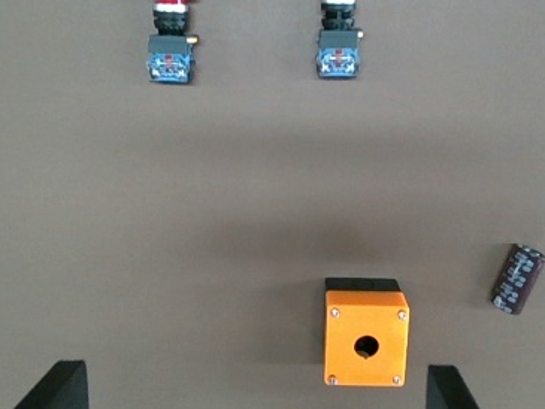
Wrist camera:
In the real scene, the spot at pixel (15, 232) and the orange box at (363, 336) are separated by 343 millimeters, point to point.
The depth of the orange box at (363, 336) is 527 millimeters.
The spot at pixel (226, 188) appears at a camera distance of 544 millimeters.
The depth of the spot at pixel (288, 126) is 525 millimeters.
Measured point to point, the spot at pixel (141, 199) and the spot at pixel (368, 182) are 213 millimeters apart.
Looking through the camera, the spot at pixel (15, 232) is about 565 millimeters away.
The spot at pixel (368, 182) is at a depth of 536 millimeters.
